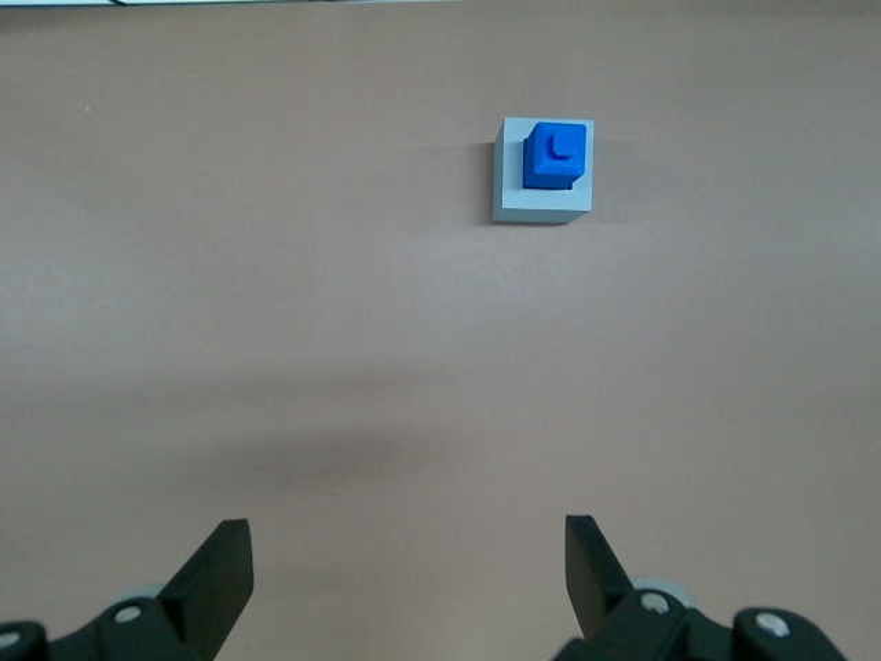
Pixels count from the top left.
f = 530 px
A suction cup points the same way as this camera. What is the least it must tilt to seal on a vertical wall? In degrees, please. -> 88°
